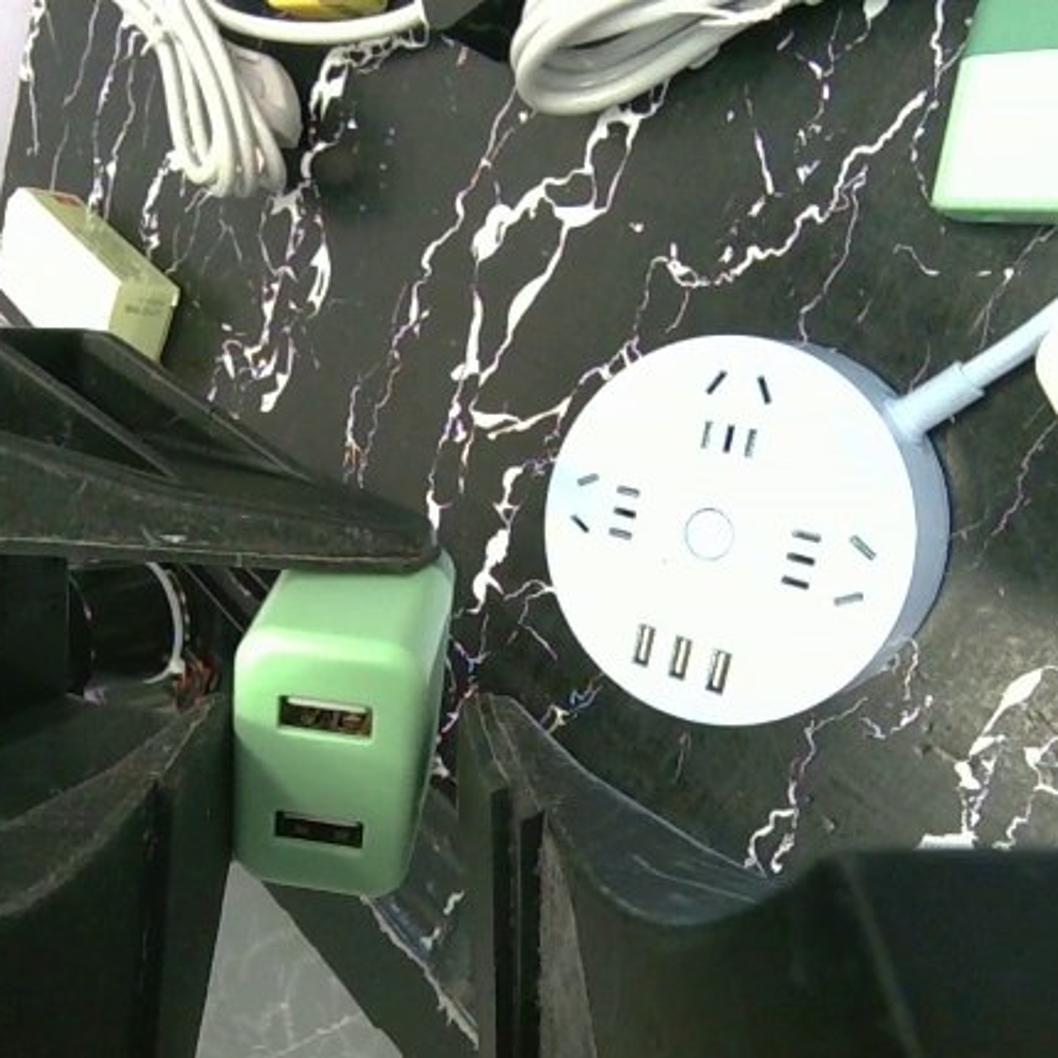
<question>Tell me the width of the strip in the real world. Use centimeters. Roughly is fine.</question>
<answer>about 11 centimeters</answer>
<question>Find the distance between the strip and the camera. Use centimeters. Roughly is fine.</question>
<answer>about 26 centimeters</answer>
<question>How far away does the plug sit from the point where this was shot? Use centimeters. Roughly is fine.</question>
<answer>about 13 centimeters</answer>
